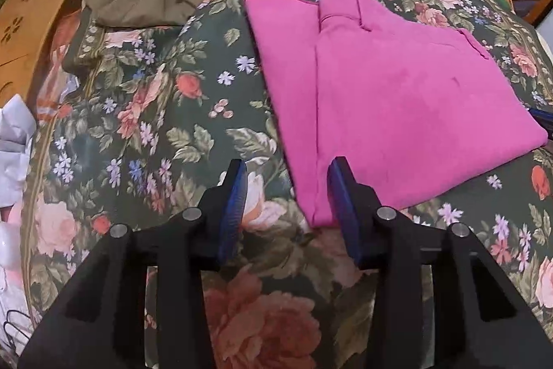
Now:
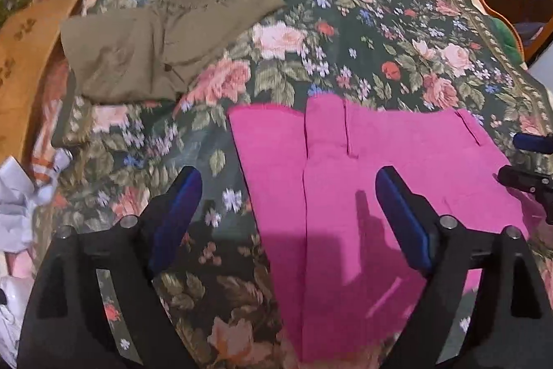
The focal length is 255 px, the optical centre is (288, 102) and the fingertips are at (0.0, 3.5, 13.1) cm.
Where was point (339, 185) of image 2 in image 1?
[351, 49]
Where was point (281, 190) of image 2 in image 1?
[292, 56]
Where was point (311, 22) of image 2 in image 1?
out of view
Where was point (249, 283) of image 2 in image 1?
[261, 133]
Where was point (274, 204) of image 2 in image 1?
[284, 67]
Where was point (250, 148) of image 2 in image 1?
[264, 23]
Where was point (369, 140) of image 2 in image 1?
[380, 20]
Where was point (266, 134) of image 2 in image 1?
[279, 13]
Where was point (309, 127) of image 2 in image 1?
[323, 5]
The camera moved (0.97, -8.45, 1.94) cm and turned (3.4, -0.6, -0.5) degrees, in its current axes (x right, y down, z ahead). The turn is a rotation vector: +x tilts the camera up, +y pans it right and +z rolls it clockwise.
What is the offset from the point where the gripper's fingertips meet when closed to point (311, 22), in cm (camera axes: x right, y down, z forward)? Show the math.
In image 1: out of view, so can't triangulate
Depth by eye ≈ 27.4 cm
Right of the camera ≈ 2.5 cm
Down from the camera ≈ -9.0 cm
From the fingertips = (right, down, depth) - fingertips = (2.5, -9.0, 27.4) - (0.0, 3.5, 13.1) = (2.5, -12.5, 14.3) cm
Would the fingertips close on that exact spot? no
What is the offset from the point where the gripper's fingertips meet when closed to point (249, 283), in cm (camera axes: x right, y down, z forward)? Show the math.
In image 1: (261, 133)
Lens distortion: too large to triangulate
Depth by eye ≈ 12.3 cm
Right of the camera ≈ -2.3 cm
Down from the camera ≈ 10.8 cm
From the fingertips = (right, down, depth) - fingertips = (-2.3, 10.8, 12.3) - (0.0, 3.5, 13.1) = (-2.3, 7.3, -0.8) cm
Would the fingertips close on that exact spot? no
